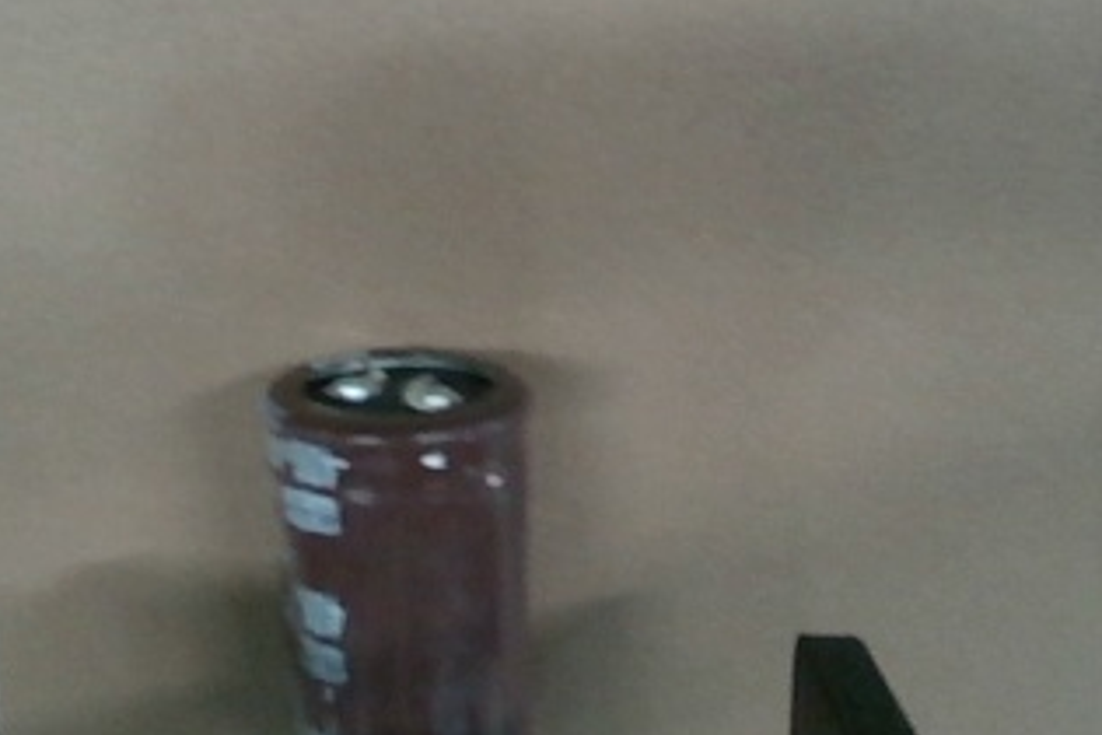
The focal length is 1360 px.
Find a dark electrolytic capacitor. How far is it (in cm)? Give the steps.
Pixel: (397, 656)
Edge pixels: (298, 652), (525, 649)
Apparent size = √((525 − 298)² + (652 − 649)²) = 227 px
True size ≈ 2.5 cm
Distance = focal length × true size ÷ apparent size = 1360 × 2.5 ÷ 227 = 15.0 cm
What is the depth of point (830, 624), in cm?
17.4
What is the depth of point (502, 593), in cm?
14.6
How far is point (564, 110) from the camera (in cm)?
16.1
